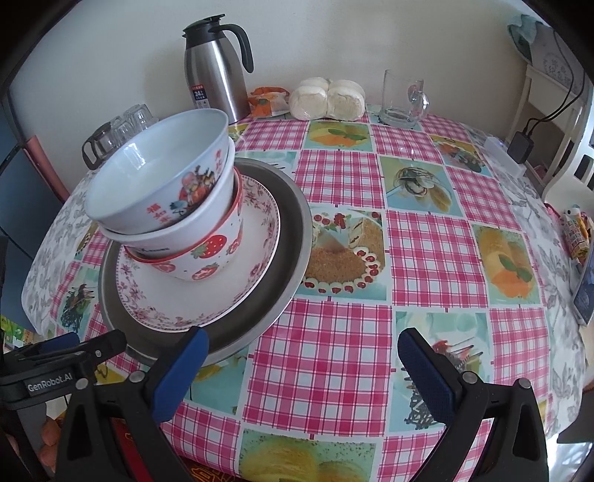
Determine whether the floral plate at <208, 292> is located at a distance greater than 40 cm from the camera. True or false?
Answer:
false
Give me the range from the camera to the snack pack at <267, 101>.
Answer:
38.8 cm
Could you estimate how far the strawberry bowl at <211, 255> is from the camera?
Answer:
15.7 cm
depth from camera for the metal plate at <290, 237>
Answer:
18.6 cm
